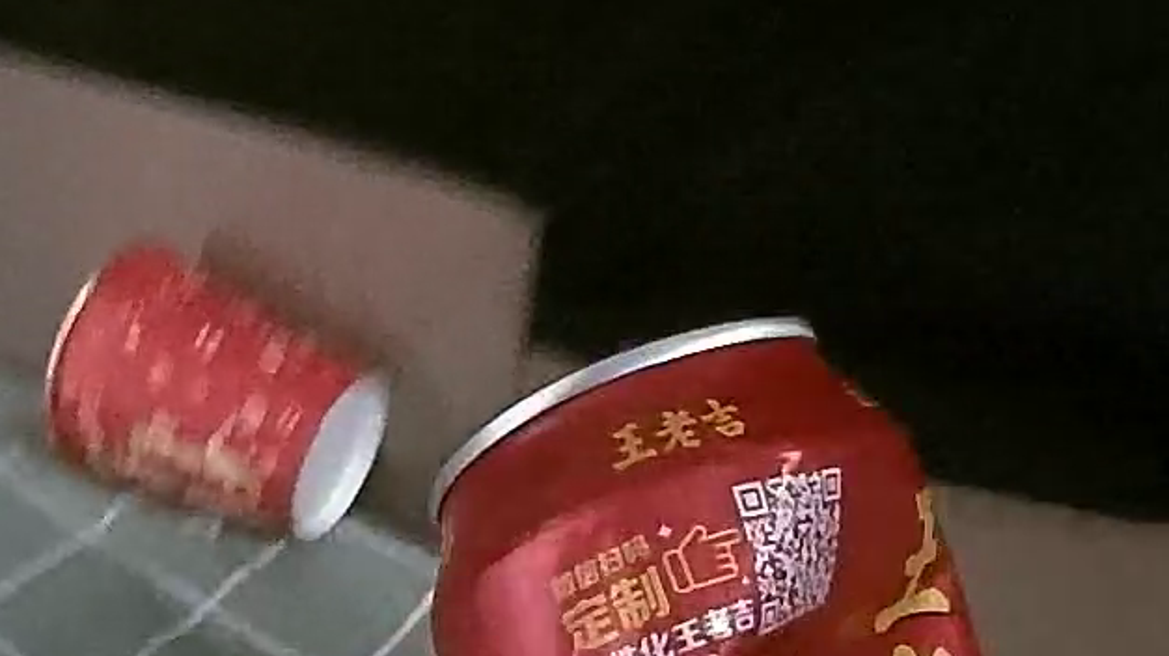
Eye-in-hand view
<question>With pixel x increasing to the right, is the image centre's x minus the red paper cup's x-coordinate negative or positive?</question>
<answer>Positive.</answer>
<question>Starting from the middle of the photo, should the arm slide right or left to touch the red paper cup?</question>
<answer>Left.</answer>
